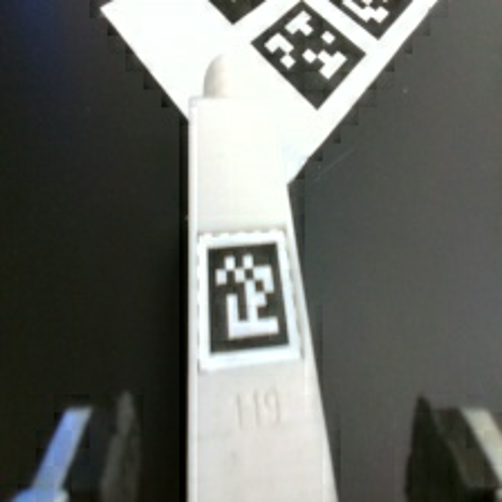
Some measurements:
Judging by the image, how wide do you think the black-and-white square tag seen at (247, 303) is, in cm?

That'd be about 2.4 centimeters.

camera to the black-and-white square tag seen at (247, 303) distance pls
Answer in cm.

Close to 9.1 centimeters.

